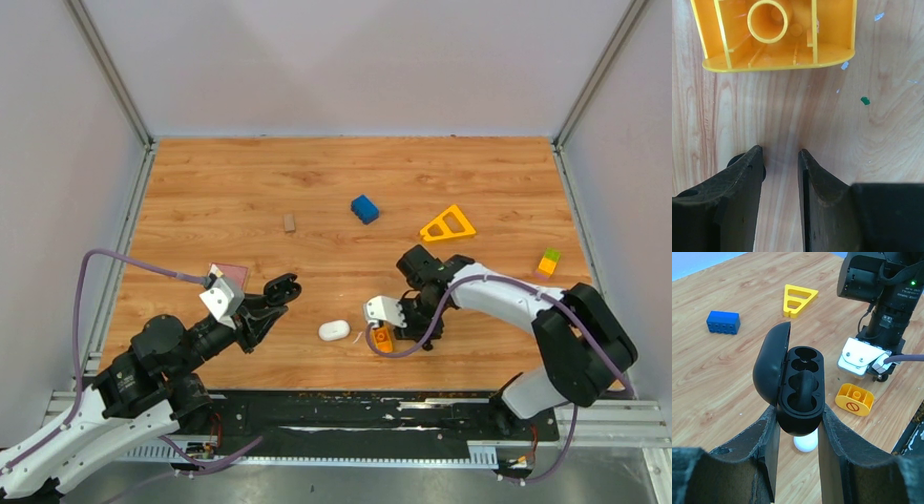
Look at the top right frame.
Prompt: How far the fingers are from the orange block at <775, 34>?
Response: 8.8 centimeters

